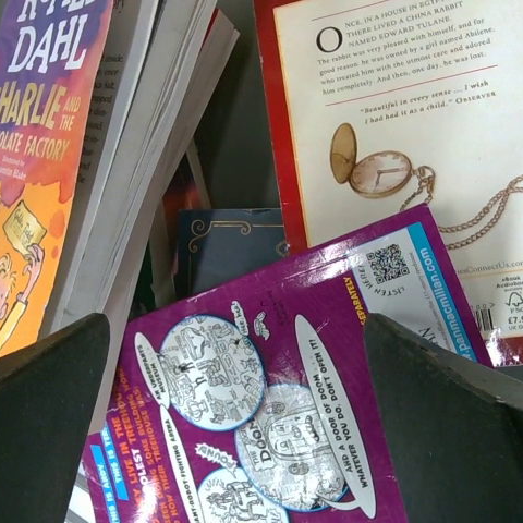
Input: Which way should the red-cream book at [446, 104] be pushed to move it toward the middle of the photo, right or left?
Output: Left.
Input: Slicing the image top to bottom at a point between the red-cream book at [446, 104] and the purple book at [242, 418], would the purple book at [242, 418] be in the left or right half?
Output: Left.
